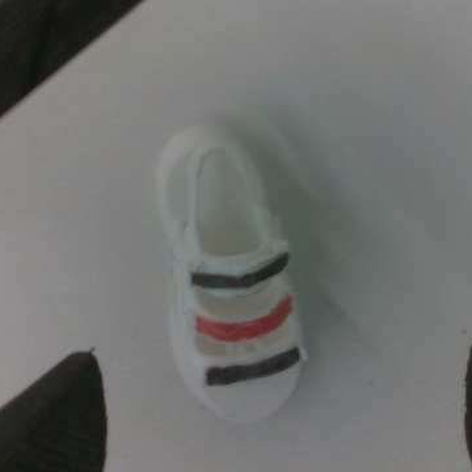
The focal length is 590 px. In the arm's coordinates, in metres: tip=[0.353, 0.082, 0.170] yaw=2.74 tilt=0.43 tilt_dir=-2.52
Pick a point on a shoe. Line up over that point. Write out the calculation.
Shoe: at (231, 295)
Going straight down, the gripper lands at: (207, 302)
Error right in the image ≈ 0.011 m
Error up in the image ≈ 0.003 m
Image right, in the arm's axes = (cos(yaw), sin(yaw)) = (cos(2.74), sin(2.74)) = (-0.920, 0.391)
Image up, in the arm's axes = (-sin(yaw), cos(yaw)) = (-0.391, -0.920)
Move = error right × image right + error up × image up = 0.011 × (-0.920, 0.391) + 0.003 × (-0.391, -0.920) = (-0.011, 0.002) m
Goal = tip + move = (0.353, 0.082) + (-0.011, 0.002) = (0.342, 0.084) m
Length of the move = √((-0.011)² + 0.002²) = 0.011 m
Already lined up (within 0.02 m)? 0.011 < 0.02, so yes
